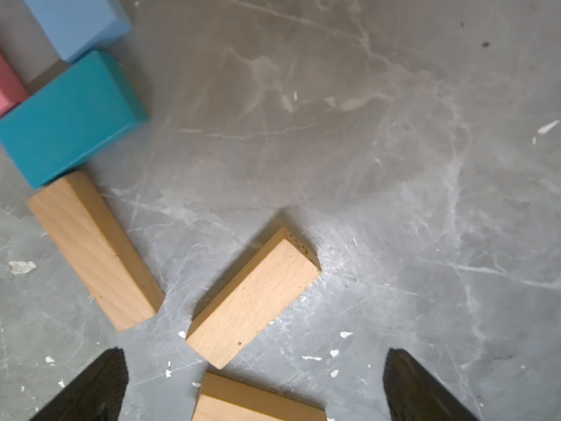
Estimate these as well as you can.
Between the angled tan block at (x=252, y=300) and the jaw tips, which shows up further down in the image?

The jaw tips are further down in the image.

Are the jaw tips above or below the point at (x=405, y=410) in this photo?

The jaw tips appear above the point at (x=405, y=410) in the photo.

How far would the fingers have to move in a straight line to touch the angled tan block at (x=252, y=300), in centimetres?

I estimate 4.9 centimetres.

